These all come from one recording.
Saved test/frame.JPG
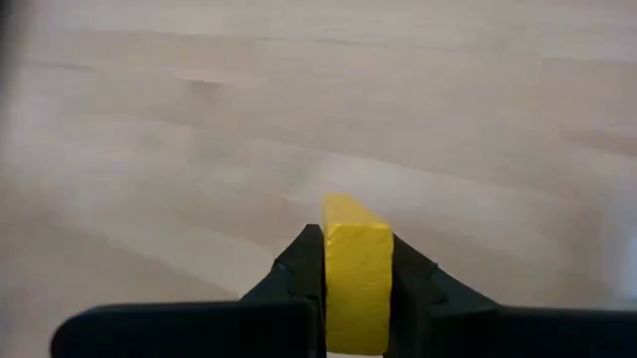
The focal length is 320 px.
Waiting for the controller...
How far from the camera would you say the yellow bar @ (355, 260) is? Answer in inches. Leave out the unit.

2.9

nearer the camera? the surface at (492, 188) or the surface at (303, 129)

surface at (492, 188)

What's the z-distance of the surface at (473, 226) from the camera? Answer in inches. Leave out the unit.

9.1

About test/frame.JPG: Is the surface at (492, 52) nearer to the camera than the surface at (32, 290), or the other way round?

surface at (492, 52)

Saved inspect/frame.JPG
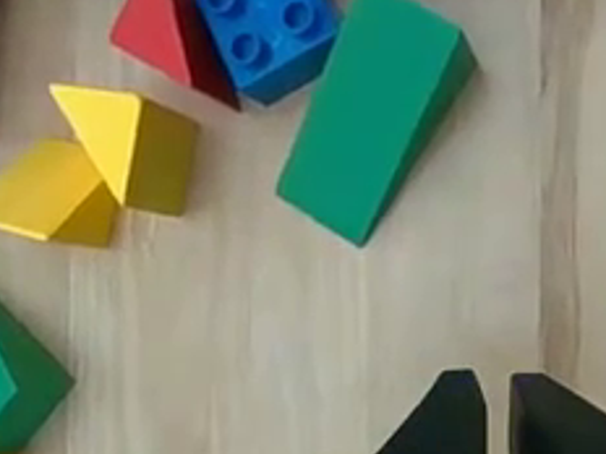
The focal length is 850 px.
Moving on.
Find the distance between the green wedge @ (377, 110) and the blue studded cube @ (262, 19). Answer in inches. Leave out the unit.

1.6

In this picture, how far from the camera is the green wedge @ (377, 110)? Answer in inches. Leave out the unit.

8.6

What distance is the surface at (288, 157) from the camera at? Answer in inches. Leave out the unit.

9.2

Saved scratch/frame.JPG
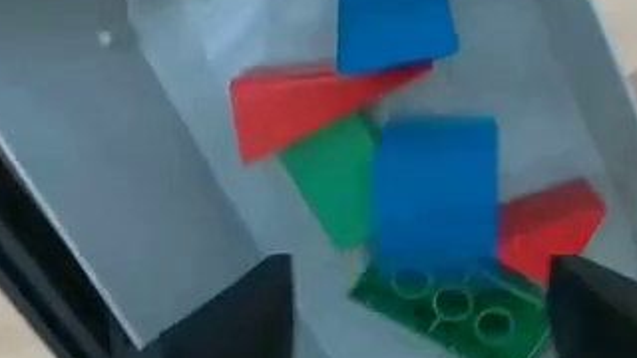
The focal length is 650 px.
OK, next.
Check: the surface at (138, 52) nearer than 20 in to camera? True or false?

True.

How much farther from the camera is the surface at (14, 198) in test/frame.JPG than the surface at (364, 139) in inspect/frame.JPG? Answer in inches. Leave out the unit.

8.3

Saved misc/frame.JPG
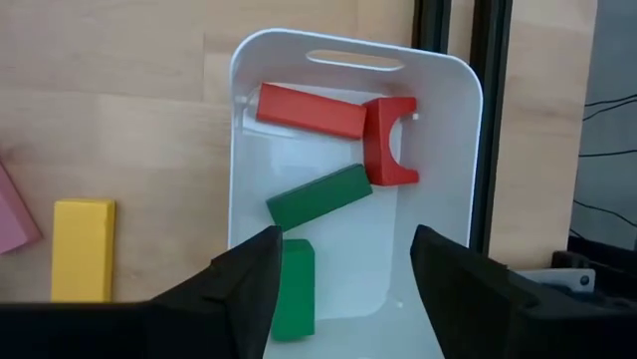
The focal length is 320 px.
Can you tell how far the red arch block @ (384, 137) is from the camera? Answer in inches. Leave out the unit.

8.7

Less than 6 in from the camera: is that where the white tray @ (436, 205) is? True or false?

False.

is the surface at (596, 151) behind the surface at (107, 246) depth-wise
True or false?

True.

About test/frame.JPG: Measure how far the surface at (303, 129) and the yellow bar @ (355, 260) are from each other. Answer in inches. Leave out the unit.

8.9

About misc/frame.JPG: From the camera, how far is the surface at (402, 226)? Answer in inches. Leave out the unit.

10.0

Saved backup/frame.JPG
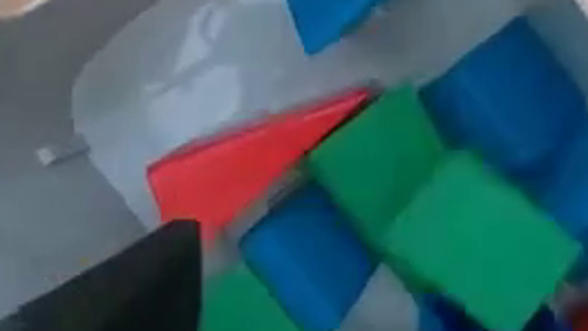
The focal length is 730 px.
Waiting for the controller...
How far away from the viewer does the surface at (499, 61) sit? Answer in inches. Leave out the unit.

7.0

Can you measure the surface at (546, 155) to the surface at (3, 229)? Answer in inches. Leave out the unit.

5.1

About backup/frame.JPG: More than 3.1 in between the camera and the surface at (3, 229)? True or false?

True.

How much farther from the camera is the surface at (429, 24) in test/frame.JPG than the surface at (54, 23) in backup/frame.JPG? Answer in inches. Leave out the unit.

3.2

